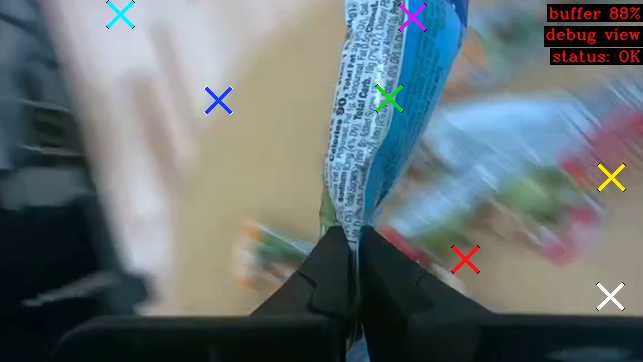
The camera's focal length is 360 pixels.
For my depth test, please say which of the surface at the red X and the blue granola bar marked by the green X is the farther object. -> The surface at the red X.
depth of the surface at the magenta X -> 9 cm.
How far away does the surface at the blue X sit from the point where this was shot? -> 26 cm.
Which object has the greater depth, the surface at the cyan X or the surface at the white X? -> The surface at the cyan X.
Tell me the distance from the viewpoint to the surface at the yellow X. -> 18 cm.
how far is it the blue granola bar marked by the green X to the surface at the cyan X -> 30 cm.
